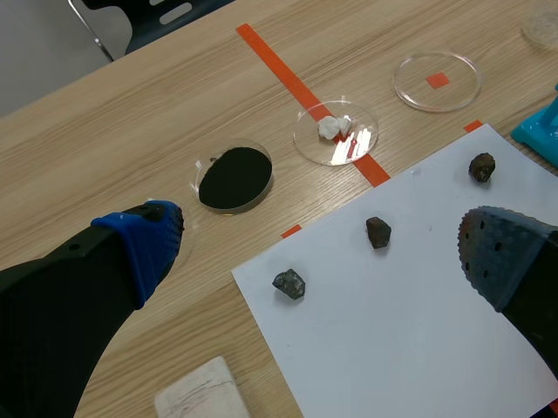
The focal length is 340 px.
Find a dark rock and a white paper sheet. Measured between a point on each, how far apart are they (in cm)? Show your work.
Dark rock: at (288, 282), depth ≈ 28.2 cm
White paper sheet: at (390, 335), depth ≈ 26.9 cm
Offset across the image ≈ 8.9 cm
Depth offset = 28.2 - 26.9 = 1.3 cm
Straight-line distance = √(offset across the image² + depth offset²) = √(8.9² + 1.3²) = 9.0 cm
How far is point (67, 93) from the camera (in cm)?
47.4
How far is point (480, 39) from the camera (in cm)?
40.0
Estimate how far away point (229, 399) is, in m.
0.26
